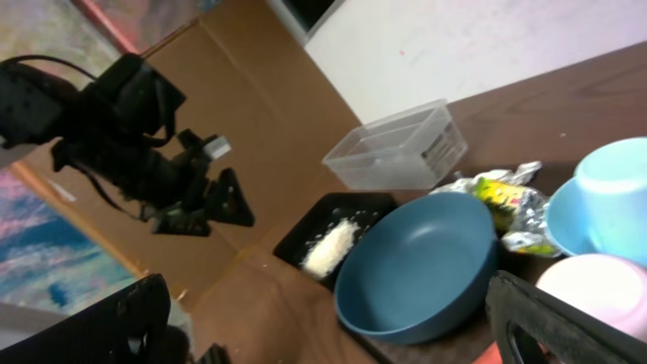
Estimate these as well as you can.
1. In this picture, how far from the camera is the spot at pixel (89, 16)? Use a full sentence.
Relative to the camera, the spot at pixel (89, 16) sits at a depth of 35.2 in.
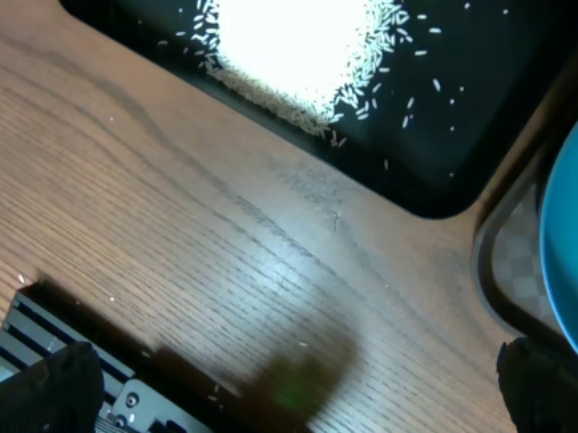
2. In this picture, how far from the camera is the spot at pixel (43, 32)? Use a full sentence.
Relative to the camera, the spot at pixel (43, 32) sits at a depth of 11.8 in.
